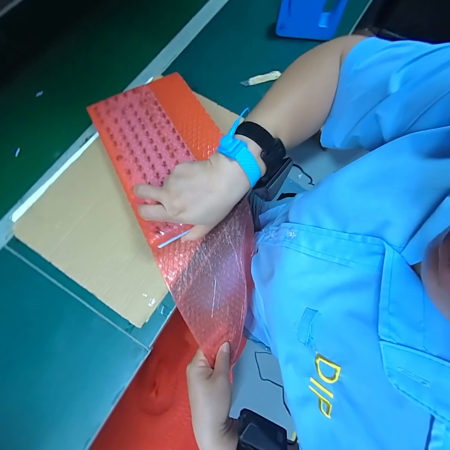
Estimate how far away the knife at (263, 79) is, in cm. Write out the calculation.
Edge pixels: (241, 84), (281, 73)
Actual size across the line of sight ≈ 8.7 cm
Apparent size = √((281 − 241)² + (84 − 73)²) = 41 px
Focal length ≈ 230 px
Distance from the camera = focal length × actual size ÷ apparent size = 230 × 8.7 ÷ 41 = 48.8 cm
